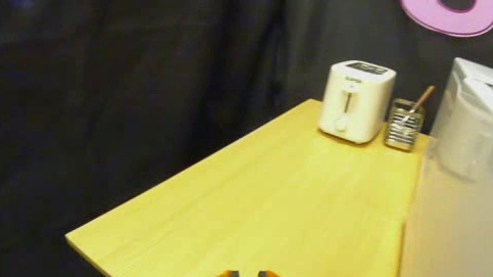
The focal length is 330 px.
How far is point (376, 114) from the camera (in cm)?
61.6
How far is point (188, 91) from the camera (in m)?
0.657
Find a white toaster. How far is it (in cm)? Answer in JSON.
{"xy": [355, 100], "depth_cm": 60.4}
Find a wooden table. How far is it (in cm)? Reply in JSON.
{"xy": [265, 213], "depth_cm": 41.1}
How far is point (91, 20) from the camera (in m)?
0.434
